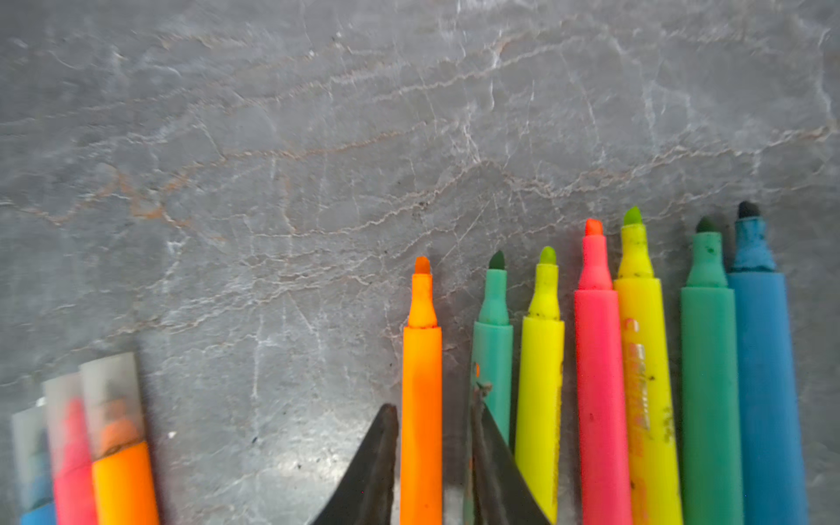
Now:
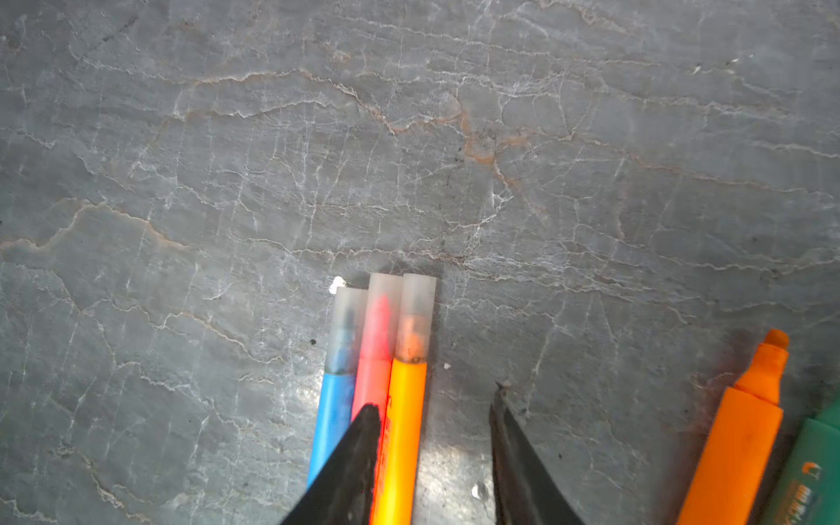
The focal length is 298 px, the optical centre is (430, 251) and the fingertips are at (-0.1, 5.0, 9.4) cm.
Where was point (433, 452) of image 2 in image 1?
out of view
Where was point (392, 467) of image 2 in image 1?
out of view
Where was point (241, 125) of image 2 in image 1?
out of view
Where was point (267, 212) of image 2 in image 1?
out of view
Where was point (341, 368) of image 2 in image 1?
[40, 498]
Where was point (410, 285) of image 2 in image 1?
[92, 375]
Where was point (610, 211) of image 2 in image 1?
[277, 211]
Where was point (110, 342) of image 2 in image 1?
out of view
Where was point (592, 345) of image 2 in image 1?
[297, 345]
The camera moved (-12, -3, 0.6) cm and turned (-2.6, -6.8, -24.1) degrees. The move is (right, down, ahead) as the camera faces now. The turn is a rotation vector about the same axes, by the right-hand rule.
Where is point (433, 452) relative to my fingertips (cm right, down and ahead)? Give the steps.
In image 1: out of view, so can't triangulate
Depth by eye ≈ 13.2 cm
Right of the camera ≈ 0.1 cm
Down from the camera ≈ 8.3 cm
Offset = (right, down, depth) - fingertips = (0.1, 8.3, 13.2) - (-0.1, 5.0, 9.4) = (0.2, 3.3, 3.8) cm
Between the fingers? no
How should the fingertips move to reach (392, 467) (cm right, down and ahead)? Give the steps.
In image 1: out of view, so can't triangulate
Depth by eye ≈ 12.1 cm
Right of the camera ≈ -1.6 cm
Down from the camera ≈ 8.2 cm
Offset = (right, down, depth) - fingertips = (-1.6, 8.2, 12.1) - (-0.1, 5.0, 9.4) = (-1.5, 3.2, 2.7) cm
Between the fingers? no
